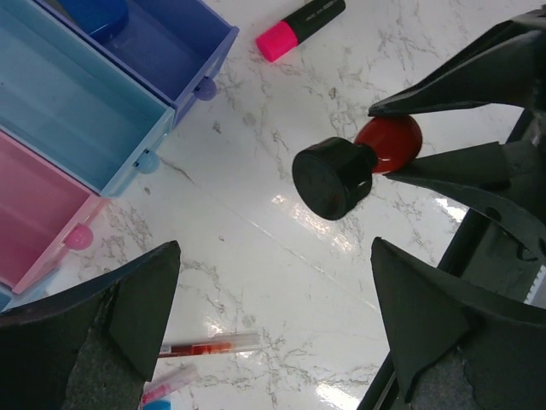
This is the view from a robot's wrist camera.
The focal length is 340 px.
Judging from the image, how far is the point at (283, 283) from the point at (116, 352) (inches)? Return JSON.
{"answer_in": 10.0}
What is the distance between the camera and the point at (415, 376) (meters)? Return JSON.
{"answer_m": 0.102}
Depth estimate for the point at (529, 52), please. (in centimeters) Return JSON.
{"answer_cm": 9.6}
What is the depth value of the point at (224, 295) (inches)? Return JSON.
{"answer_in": 12.5}
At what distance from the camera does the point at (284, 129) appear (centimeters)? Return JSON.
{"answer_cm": 33.3}
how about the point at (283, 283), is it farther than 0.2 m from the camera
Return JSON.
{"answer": true}
